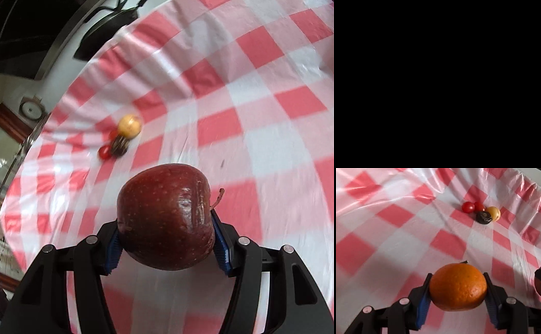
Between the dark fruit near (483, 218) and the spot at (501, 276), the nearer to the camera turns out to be the spot at (501, 276).
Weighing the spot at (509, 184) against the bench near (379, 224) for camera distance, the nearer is the bench near (379, 224).
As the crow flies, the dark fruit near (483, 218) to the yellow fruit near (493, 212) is 5 cm.
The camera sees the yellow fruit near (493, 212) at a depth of 32 cm.
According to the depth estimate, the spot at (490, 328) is 14 cm from the camera.
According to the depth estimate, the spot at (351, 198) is 17 cm from the camera.
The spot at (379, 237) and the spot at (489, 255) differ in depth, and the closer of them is the spot at (379, 237).
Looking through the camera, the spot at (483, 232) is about 29 cm away.
